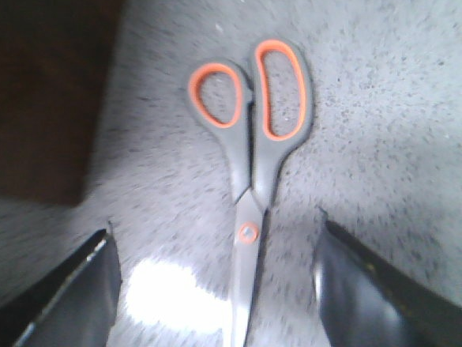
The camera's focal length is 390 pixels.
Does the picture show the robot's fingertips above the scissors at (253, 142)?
No

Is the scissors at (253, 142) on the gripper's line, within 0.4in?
No

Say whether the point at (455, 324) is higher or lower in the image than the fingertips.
Lower

